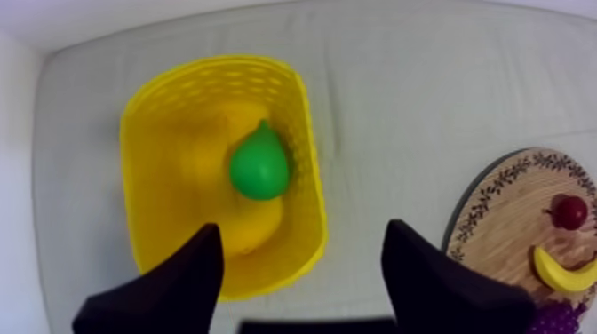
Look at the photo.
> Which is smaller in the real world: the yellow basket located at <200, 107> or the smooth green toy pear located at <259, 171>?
smooth green toy pear
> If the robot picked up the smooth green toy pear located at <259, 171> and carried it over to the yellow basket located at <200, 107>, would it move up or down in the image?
up
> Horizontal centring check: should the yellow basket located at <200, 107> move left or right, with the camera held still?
right
